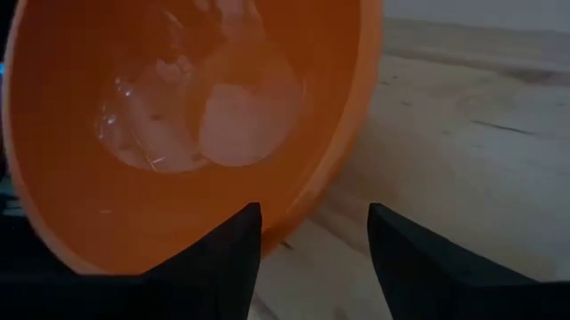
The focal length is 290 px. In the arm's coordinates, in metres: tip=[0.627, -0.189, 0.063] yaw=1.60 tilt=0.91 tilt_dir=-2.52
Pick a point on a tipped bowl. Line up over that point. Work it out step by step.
Tipped bowl: pixel (188, 116)
Spot straight below the gripper: (373, 227)
Error right in the image ≈ -0.115 m
Error up in the image ≈ 0.084 m
Image right, in the arm's axes = (cos(yaw), sin(yaw)) = (cos(1.60), sin(1.60)) = (-0.029, 1.000)
Image up, in the arm's axes = (-sin(yaw), cos(yaw)) = (-1.000, -0.029)
Move = error right × image right + error up × image up = -0.115 × (-0.029, 1.000) + 0.084 × (-1.000, -0.029) = (-0.081, -0.117) m
Goal = tip + move = (0.627, -0.189) + (-0.081, -0.117) = (0.546, -0.306) m
Distance to move = √((-0.081)² + (-0.117)²) = 0.142 m
Lined up to begin with (within 0.02 m)? 0.142 ≥ 0.02, so no
